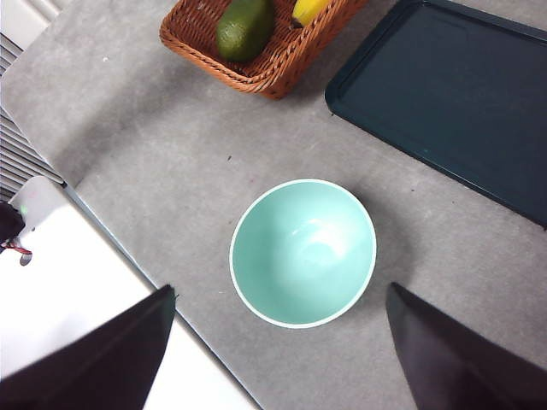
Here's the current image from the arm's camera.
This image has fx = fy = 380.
Measured sideways from the fingers, the position of the teal bowl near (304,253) is 2.2 cm to the right.
Measured sideways from the fingers, the position of the dark tray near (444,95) is 15.4 cm to the right.
In the tool frame, the up-or-down offset from the tool line to the dark tray is 3.6 cm up.
To be level with the teal bowl, the gripper must still advance 21.0 cm.
